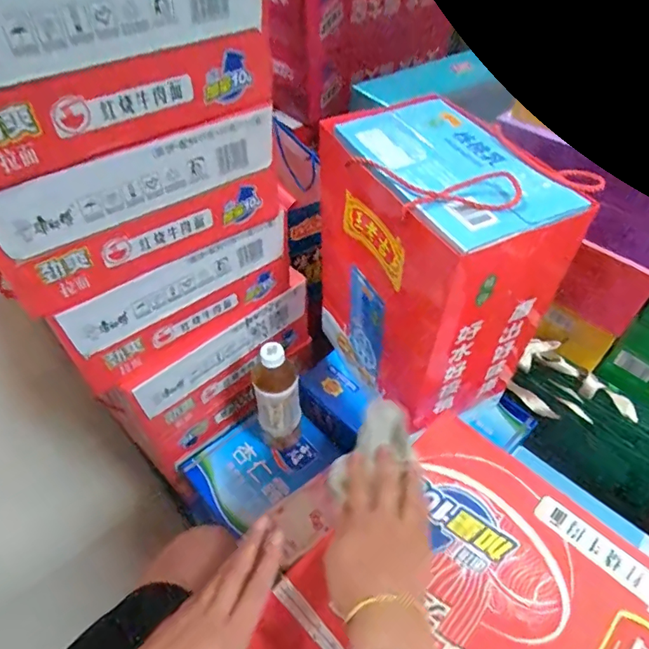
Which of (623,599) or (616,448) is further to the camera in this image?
(616,448)

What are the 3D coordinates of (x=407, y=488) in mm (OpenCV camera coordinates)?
(81, 161, 465)

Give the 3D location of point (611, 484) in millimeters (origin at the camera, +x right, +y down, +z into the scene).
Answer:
(413, 231, 685)

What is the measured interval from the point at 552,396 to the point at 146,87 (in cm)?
66.9

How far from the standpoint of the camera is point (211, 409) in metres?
0.74

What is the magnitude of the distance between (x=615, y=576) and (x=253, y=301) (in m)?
0.51

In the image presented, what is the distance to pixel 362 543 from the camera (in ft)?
1.30

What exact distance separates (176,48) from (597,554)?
0.59m

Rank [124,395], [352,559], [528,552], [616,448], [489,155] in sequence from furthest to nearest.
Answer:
[616,448], [124,395], [489,155], [528,552], [352,559]

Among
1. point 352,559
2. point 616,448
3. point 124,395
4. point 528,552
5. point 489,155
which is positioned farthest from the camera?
point 616,448

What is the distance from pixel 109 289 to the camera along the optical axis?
0.51 metres

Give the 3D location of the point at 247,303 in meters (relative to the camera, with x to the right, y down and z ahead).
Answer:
(-0.107, -0.029, 0.668)

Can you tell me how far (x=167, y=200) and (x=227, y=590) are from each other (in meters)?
0.37

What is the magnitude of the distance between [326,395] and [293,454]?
107 mm

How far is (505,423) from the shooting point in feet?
2.36

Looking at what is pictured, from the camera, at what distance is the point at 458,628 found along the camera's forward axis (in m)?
0.40

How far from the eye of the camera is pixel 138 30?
39.0cm

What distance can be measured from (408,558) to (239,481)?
38.9cm

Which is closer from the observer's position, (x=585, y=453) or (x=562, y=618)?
(x=562, y=618)

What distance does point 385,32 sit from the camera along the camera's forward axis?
0.91m

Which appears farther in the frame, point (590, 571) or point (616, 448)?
point (616, 448)

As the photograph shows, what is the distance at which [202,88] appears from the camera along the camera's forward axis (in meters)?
0.45

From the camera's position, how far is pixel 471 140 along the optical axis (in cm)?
52.8
